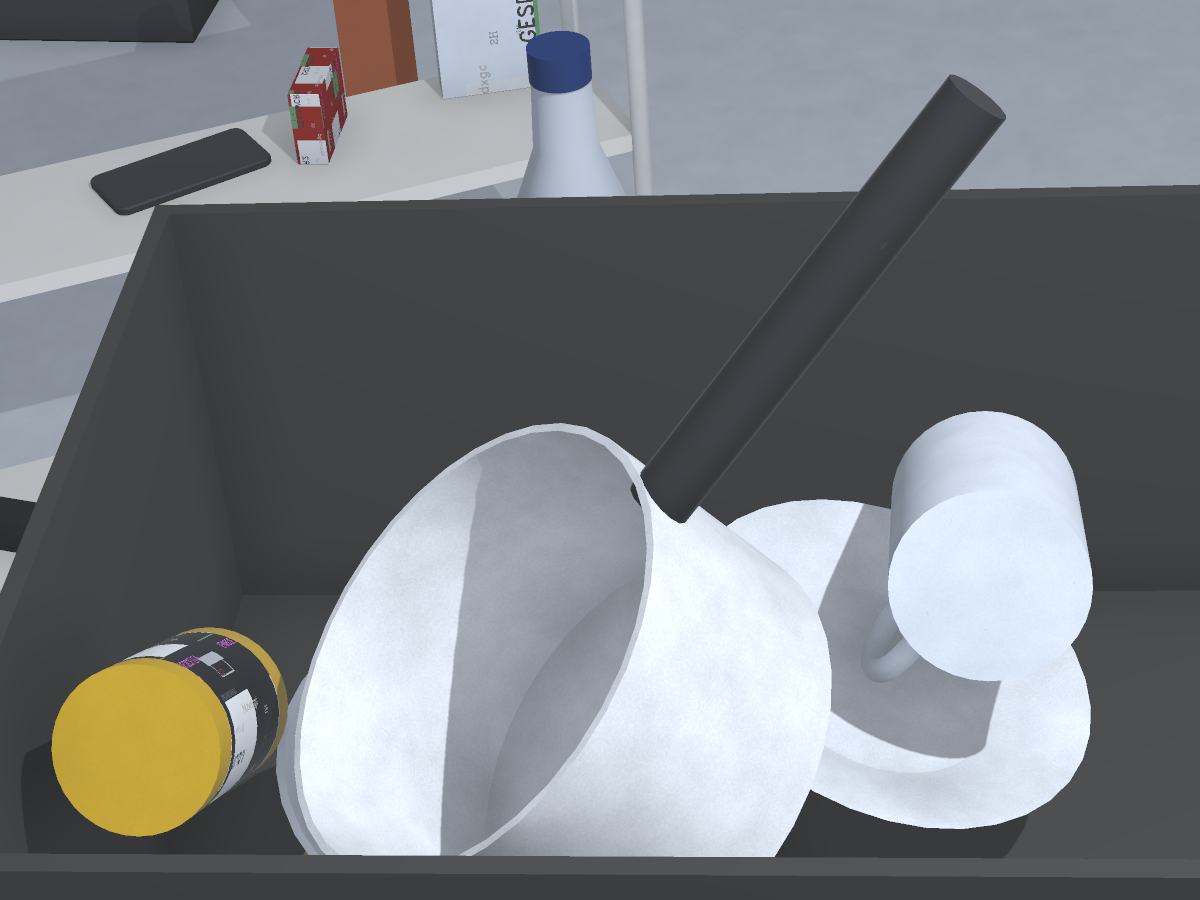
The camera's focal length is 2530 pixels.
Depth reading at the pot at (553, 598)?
962 mm
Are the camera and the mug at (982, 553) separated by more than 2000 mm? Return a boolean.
false
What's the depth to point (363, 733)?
922 mm
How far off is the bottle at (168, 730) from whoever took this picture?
873 mm
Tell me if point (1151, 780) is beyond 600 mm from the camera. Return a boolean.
true
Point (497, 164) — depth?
2241 mm
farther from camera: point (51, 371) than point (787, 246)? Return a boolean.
true
